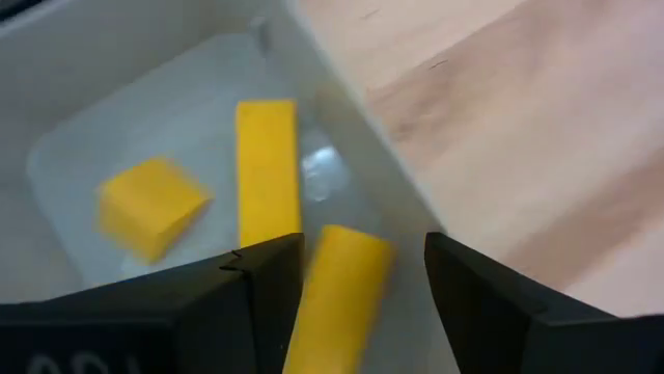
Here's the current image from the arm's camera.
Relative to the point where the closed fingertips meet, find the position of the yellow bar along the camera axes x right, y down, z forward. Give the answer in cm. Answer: (-0.9, 1.9, 1.0)
